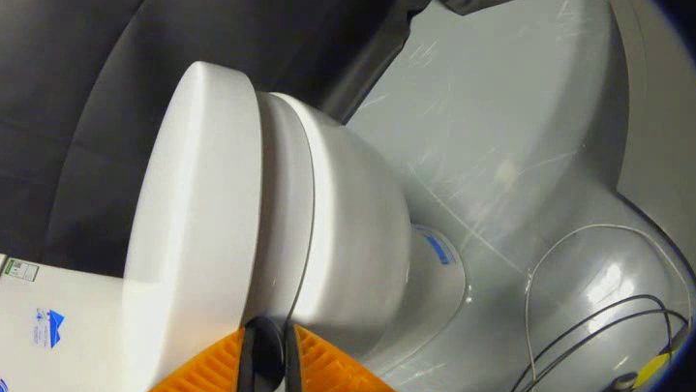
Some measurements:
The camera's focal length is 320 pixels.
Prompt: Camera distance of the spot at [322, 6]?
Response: Around 639 mm.

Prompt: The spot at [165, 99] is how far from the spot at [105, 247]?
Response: Around 499 mm.

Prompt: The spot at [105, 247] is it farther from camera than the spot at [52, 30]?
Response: Yep.

